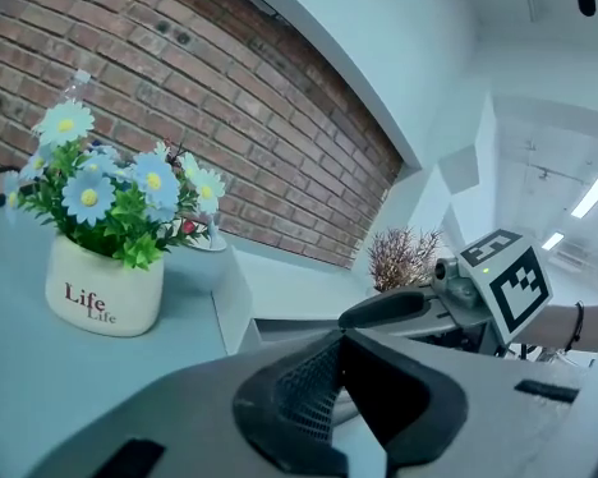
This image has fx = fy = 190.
The surface at (352, 192) lies at roughly 33.3 inches from the camera.
Ranking the surface at (368, 230) and the surface at (219, 267) by depth, the farther comes out as the surface at (368, 230).
Seen from the camera, the surface at (325, 375) lies at a depth of 3.2 inches.
The surface at (400, 225) has a depth from the camera of 34.5 inches.
The distance between the lens and the surface at (233, 171) is 22.9 inches.
The segment joining the surface at (352, 192) and the surface at (364, 162) has a length of 6.0 inches.
